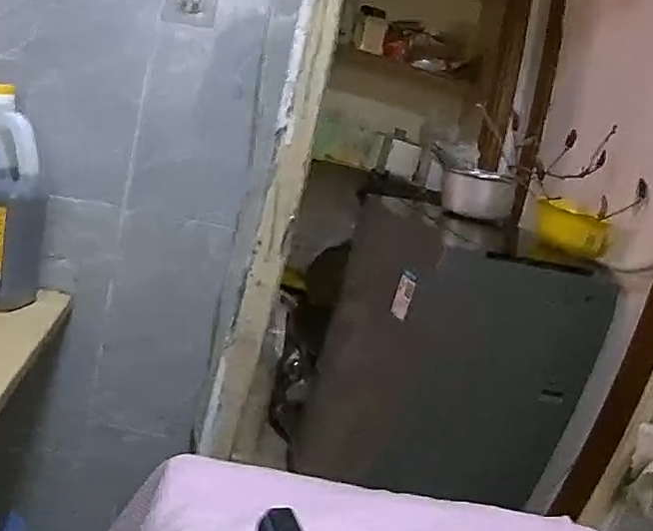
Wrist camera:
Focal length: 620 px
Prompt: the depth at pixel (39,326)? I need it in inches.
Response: Around 24.1 in

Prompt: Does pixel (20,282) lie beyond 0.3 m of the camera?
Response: Yes

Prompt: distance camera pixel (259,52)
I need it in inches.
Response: Around 27.0 in

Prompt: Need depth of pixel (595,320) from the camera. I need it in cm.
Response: Around 130.1 cm

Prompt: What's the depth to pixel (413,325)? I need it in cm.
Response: Around 122.0 cm

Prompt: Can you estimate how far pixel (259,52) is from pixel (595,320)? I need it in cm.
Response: Around 98.3 cm

